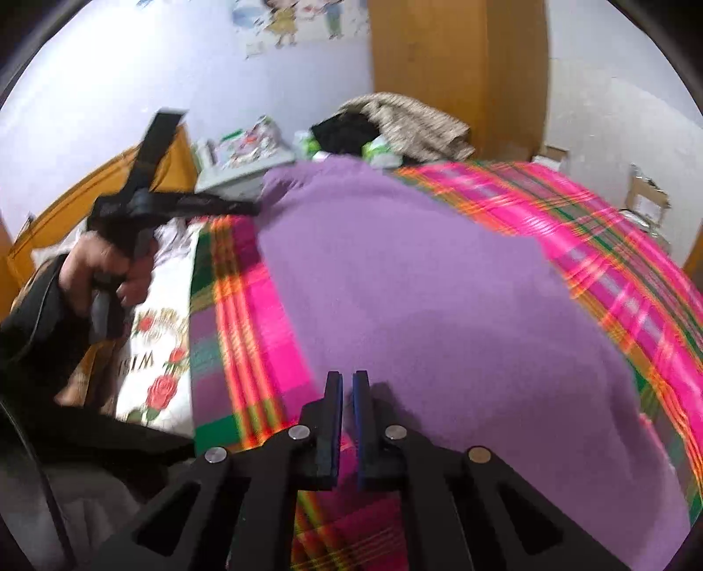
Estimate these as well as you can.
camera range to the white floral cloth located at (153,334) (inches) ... 23.5
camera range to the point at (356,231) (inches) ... 9.2
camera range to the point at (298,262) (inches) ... 8.7
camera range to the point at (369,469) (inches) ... 2.6
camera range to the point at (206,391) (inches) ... 6.2
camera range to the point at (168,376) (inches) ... 20.0
